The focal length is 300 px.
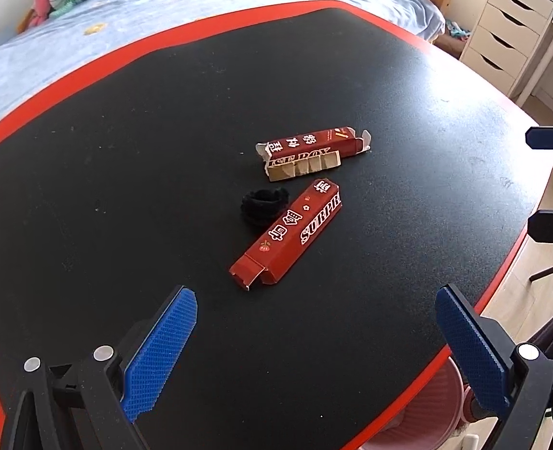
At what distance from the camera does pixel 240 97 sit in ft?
0.904

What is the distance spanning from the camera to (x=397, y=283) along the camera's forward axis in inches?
7.19

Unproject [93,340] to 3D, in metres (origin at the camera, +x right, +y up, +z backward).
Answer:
(-0.122, -0.076, -0.158)

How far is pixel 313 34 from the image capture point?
361 mm

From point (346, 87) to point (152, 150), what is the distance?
20.9 cm

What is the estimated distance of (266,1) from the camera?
599 mm

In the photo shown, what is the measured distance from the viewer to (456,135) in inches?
10.31

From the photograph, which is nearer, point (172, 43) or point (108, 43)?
point (172, 43)

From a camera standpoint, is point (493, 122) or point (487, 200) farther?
point (493, 122)

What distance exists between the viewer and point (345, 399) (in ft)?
0.481

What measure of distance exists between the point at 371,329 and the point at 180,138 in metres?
0.213

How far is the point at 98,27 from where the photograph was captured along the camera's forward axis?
0.555 meters

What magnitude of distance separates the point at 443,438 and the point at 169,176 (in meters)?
0.505

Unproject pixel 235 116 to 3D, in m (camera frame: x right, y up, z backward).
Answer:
(-0.040, 0.099, -0.261)

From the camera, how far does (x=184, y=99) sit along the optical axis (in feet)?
0.898

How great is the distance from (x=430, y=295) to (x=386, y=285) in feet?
0.109

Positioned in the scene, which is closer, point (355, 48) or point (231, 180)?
point (231, 180)

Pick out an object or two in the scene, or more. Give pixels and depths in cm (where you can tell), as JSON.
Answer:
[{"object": "small black hair tie", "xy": [264, 204]}, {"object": "red box", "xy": [289, 238], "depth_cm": 18.3}]
